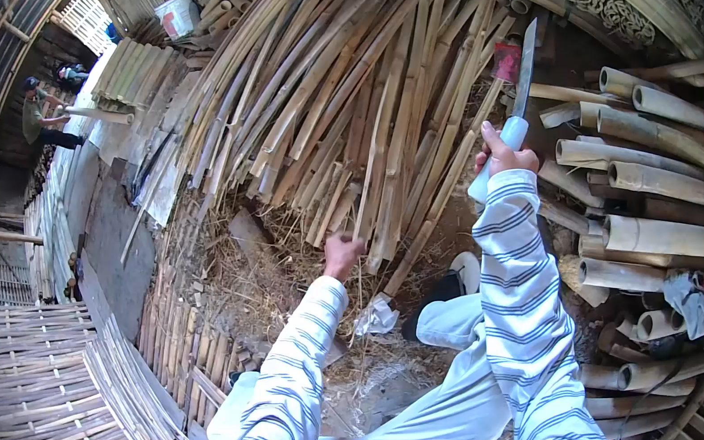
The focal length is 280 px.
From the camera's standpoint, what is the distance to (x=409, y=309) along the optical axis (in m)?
0.777

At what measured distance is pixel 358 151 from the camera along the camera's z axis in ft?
2.241

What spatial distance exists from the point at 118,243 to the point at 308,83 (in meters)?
1.629

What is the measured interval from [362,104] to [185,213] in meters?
1.036

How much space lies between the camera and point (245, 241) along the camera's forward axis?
0.967 meters

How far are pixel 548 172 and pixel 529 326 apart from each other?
555 millimetres

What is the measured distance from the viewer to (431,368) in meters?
0.734

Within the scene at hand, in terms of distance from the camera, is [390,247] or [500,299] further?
[390,247]

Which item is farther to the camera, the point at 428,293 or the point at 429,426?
the point at 428,293

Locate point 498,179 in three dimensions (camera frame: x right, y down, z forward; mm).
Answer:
(163, -46, 275)

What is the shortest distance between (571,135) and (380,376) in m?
0.980

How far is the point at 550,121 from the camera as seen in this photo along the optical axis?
2.004 ft

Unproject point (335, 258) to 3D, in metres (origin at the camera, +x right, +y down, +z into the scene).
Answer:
(-0.034, 0.079, 0.560)

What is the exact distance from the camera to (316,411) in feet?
1.029

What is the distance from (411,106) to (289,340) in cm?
62.0

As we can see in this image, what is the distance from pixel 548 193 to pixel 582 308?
363 mm

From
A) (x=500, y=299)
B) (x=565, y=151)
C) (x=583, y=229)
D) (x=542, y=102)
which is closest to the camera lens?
(x=500, y=299)

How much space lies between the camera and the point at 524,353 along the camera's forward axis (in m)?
0.257

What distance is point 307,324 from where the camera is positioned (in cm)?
42.8

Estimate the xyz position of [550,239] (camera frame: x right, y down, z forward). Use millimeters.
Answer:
(567, 54, 634)

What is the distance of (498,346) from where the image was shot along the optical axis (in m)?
0.296

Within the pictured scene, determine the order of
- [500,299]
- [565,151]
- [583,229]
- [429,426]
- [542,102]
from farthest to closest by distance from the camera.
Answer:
[542,102], [583,229], [565,151], [429,426], [500,299]
